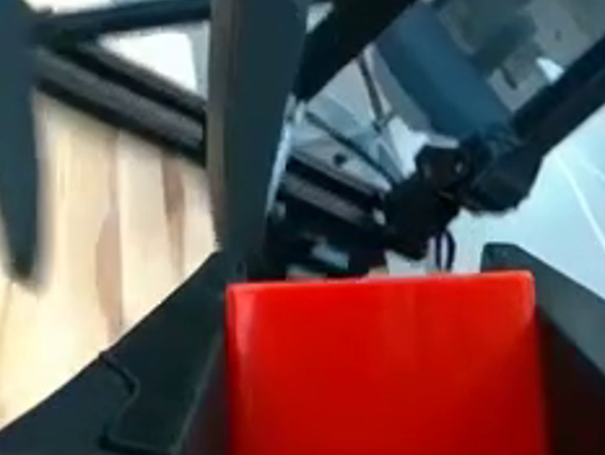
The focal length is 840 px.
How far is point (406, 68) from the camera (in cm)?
247.1
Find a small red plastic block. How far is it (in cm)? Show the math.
Location: (382, 388)
Edges: (231, 440), (548, 431)
Apparent size = sqrt((548 - 231)^2 + (440 - 431)^2) = 317 px
Actual size ≈ 3.1 cm
Distance from the camera = focal length * actual size / apparent size = 840 * 3.1 / 317 = 8.2 cm
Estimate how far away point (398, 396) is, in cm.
7.8
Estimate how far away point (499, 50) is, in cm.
276.0
